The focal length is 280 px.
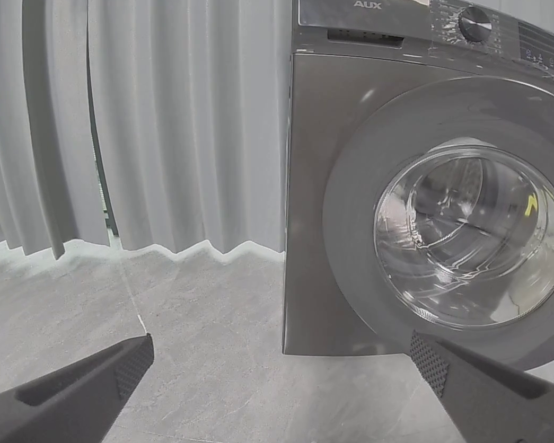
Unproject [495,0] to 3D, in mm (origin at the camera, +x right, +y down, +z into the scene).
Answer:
(819, -800, 655)

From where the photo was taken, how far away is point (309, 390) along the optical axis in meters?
0.636

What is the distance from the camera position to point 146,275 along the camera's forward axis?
1.001 meters

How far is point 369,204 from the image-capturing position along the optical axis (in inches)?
18.53

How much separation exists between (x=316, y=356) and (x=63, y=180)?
3.728 ft

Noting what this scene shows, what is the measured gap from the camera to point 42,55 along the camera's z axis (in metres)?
0.705

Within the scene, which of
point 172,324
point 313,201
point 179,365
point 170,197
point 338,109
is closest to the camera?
point 338,109

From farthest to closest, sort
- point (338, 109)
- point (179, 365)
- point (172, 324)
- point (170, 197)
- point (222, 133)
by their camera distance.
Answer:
1. point (170, 197)
2. point (222, 133)
3. point (172, 324)
4. point (179, 365)
5. point (338, 109)

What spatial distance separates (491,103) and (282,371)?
76.4 centimetres

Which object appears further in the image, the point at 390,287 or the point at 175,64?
the point at 175,64

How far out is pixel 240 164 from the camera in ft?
3.225

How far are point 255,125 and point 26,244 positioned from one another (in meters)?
1.063

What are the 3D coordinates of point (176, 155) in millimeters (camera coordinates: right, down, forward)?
(-372, -241, 966)

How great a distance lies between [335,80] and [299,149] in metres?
0.126

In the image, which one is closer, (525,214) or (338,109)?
(338,109)

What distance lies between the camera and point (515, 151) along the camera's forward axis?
0.410 m

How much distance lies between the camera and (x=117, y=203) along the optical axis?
1006mm

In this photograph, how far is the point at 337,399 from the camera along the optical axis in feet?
2.010

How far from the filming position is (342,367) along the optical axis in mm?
695

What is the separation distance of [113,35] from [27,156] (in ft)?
1.801

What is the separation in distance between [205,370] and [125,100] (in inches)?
36.60

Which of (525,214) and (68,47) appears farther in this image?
(68,47)

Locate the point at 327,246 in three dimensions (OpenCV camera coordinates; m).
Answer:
(0.093, 0.046, 0.503)
